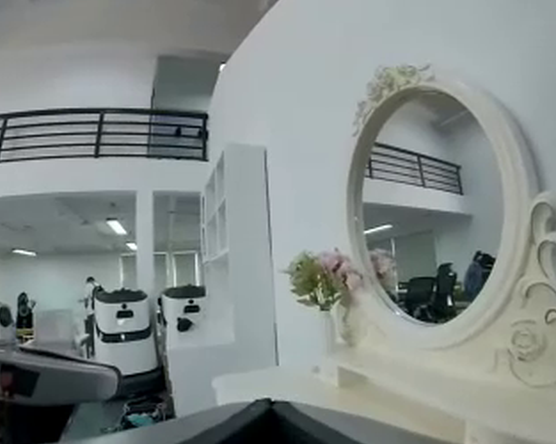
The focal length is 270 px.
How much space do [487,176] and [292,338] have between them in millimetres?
1094

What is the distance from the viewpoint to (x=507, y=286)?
1.207 ft

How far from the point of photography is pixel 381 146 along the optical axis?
75.8cm

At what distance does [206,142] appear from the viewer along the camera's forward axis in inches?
146.91

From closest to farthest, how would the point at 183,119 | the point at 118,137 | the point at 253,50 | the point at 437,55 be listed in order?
the point at 437,55, the point at 253,50, the point at 118,137, the point at 183,119

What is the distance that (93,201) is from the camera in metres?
3.33

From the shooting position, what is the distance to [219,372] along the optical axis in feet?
4.14

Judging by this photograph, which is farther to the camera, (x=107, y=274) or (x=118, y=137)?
(x=107, y=274)

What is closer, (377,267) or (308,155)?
(377,267)

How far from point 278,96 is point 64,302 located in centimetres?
474.8

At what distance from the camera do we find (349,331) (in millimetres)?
778

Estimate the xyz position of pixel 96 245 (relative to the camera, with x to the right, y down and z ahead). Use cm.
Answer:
(-322.9, 32.8, 426.7)

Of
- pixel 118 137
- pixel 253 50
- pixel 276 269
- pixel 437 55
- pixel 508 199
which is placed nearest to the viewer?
pixel 508 199

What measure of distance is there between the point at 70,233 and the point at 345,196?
479.7 cm

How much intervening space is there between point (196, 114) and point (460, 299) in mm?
3986

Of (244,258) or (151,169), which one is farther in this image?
(151,169)

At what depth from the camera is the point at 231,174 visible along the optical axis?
1.55 meters

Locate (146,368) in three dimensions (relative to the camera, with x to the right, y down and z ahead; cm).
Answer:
(-126.2, 135.2, 214.4)

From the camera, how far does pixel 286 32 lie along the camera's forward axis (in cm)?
139.8

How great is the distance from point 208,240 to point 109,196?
2.06m

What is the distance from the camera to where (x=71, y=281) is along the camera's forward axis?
3917 mm

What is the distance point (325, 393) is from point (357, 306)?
26.7 cm

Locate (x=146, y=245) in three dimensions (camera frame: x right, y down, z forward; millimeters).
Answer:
(-1590, 253, 3062)
